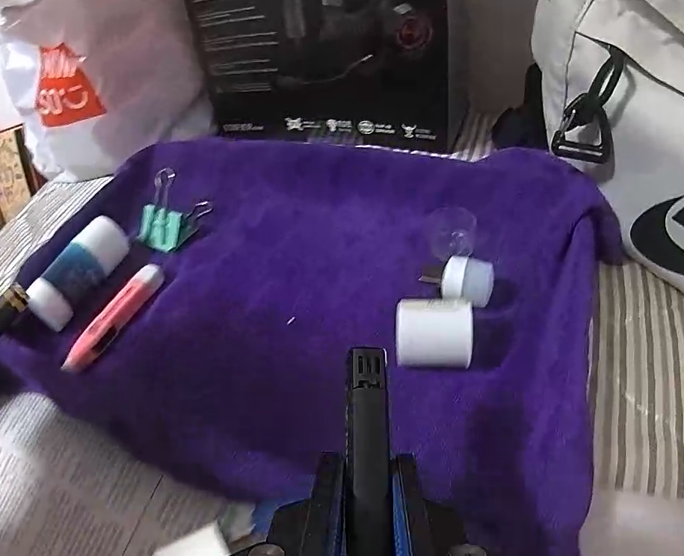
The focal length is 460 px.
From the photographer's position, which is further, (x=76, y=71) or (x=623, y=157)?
(x=76, y=71)

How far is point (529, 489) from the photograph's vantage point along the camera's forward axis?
5.17 inches

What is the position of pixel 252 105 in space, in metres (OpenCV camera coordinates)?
(-0.077, -0.150, 0.373)

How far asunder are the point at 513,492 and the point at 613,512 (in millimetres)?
46

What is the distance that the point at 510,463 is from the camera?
15.9 cm

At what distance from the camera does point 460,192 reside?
0.26 metres

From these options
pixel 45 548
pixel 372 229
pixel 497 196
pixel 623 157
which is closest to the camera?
pixel 45 548

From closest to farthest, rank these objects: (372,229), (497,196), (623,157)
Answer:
(623,157), (497,196), (372,229)

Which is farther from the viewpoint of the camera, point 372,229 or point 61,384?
point 372,229

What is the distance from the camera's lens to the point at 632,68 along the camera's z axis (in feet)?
0.59

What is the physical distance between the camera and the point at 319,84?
33.8cm

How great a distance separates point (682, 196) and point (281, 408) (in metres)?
0.22

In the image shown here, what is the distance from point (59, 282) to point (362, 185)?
0.20 meters

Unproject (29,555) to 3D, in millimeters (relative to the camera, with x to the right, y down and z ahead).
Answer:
(-158, 127, 156)

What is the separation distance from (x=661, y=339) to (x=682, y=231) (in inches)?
2.30

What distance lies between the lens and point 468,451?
16.9cm

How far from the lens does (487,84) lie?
0.38m

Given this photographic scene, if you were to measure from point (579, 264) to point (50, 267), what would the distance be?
0.991 ft

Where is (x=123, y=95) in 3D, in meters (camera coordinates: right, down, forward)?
(-0.182, -0.159, 0.336)

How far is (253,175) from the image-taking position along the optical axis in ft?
1.04

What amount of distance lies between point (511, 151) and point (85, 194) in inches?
14.78

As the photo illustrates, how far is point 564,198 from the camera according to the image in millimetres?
226
